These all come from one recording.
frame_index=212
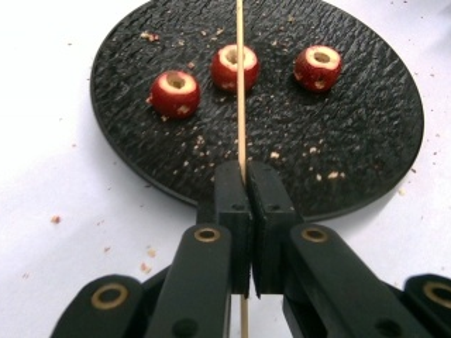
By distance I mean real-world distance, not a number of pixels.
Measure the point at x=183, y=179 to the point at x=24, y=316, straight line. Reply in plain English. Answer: My estimate is 3.7 inches.
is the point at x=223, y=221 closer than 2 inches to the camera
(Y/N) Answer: N
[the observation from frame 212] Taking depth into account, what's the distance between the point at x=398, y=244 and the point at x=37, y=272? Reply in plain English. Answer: The distance is about 7.3 inches.
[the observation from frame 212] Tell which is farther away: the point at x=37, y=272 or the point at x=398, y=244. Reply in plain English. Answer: It would be the point at x=398, y=244.
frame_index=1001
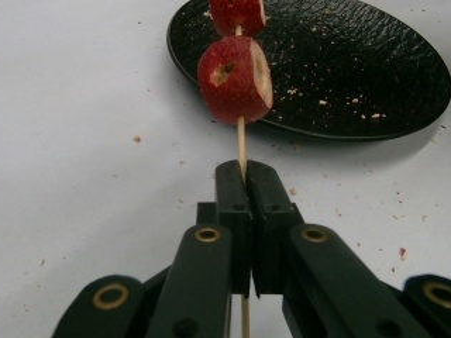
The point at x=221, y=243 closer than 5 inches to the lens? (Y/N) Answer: Y
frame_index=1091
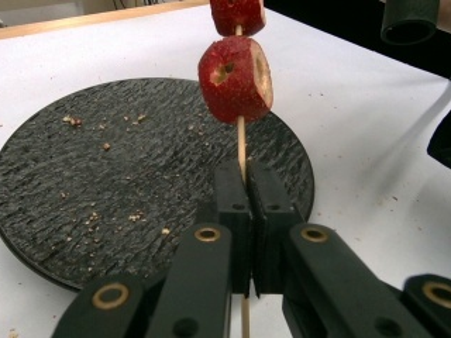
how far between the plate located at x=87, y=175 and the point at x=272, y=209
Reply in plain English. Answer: Straight line: 6.3 inches.
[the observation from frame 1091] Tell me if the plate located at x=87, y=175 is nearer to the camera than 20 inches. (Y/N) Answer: Y
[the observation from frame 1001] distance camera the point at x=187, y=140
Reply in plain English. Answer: 7.4 inches from the camera.
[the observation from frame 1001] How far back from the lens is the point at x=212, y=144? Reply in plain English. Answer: It's 7.4 inches away.
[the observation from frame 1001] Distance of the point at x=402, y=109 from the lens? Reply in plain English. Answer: About 8.0 inches.
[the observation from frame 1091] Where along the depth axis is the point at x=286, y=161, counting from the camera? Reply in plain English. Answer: That's 8.9 inches.
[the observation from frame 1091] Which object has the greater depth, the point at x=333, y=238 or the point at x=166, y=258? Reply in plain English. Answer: My answer is the point at x=166, y=258.
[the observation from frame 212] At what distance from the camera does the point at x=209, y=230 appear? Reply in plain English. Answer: That's 2.8 inches.
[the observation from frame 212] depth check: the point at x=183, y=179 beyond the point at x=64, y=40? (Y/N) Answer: N
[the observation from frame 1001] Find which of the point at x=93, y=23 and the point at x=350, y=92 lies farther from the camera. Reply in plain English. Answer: That would be the point at x=93, y=23.
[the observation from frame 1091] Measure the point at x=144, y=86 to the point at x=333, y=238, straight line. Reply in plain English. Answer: Around 9.6 inches, point to point.
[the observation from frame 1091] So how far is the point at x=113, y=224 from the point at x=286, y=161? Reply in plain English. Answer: It comes to 5.0 inches.
